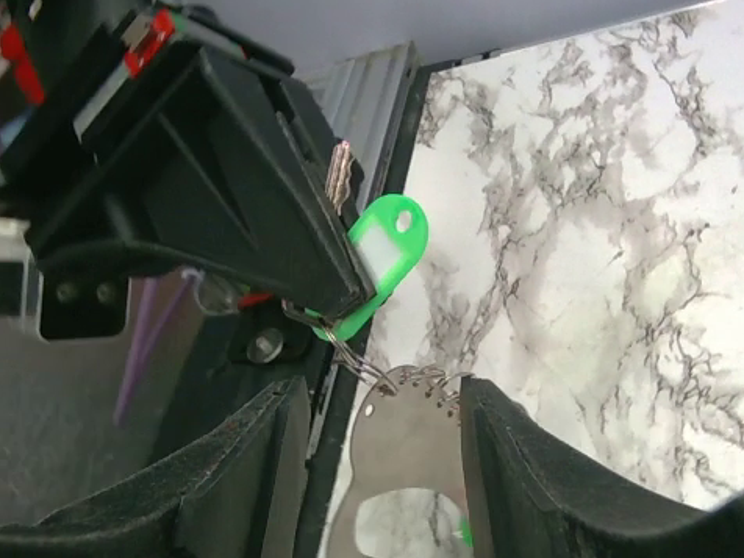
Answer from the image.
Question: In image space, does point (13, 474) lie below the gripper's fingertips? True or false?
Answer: true

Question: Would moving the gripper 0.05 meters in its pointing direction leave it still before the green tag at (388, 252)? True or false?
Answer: false

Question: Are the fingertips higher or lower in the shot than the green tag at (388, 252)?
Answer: lower

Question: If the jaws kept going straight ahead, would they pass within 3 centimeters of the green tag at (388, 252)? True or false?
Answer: true

